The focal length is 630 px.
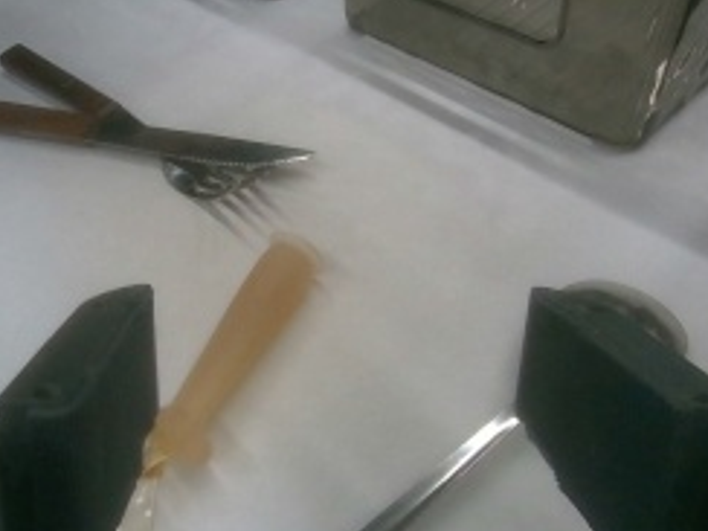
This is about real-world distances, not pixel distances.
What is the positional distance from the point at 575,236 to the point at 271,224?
106mm

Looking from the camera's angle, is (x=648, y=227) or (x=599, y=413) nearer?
(x=599, y=413)

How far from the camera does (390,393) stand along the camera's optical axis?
18.9 cm

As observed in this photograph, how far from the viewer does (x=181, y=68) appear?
0.308 metres

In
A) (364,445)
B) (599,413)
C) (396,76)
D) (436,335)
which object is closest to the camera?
(599,413)

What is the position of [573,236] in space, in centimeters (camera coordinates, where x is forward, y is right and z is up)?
(22.0, 7.2, 0.9)

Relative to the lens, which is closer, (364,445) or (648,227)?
(364,445)

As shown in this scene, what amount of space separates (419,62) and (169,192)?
12.6 cm

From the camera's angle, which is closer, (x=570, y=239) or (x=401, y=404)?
(x=401, y=404)

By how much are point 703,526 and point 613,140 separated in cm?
19.0

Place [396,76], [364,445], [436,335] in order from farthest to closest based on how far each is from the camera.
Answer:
[396,76] > [436,335] > [364,445]

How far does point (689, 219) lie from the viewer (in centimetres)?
22.1

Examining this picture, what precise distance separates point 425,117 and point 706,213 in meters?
0.106

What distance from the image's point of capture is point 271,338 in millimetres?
198

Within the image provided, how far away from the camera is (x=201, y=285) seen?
0.220 metres

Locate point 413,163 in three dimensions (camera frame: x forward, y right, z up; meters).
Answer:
(0.249, 0.022, 0.039)

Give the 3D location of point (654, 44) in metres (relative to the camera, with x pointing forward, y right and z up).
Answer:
(0.208, 0.092, 0.068)

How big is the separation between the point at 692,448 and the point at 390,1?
247 mm

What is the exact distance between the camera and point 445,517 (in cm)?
16.6

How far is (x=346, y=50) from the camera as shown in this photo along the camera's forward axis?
30.1cm

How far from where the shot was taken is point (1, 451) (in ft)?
0.206

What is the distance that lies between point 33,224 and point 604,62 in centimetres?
22.2

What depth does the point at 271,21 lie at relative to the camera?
32.4cm
